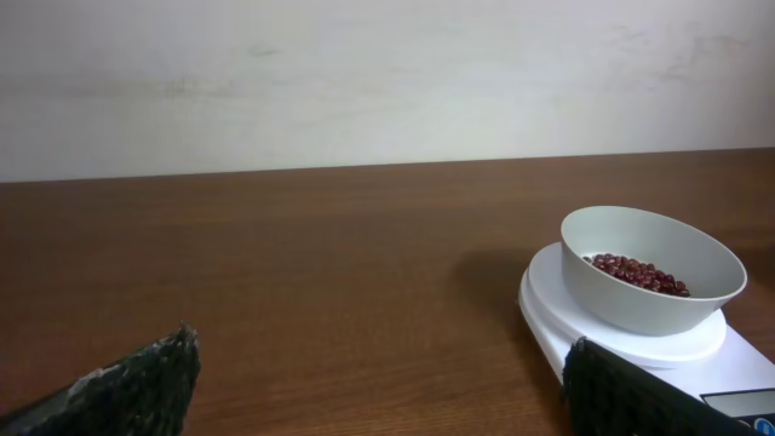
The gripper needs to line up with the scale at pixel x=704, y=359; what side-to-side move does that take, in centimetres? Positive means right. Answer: 22.2
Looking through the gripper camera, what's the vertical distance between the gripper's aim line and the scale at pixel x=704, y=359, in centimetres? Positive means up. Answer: -13.6
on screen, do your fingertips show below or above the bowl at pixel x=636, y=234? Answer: below
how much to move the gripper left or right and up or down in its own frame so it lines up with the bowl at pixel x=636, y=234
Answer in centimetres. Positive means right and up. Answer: 21.6, -9.0
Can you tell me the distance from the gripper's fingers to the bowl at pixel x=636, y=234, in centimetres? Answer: 32.8
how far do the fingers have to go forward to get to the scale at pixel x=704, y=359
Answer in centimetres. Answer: 13.2
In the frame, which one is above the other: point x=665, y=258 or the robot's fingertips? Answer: point x=665, y=258
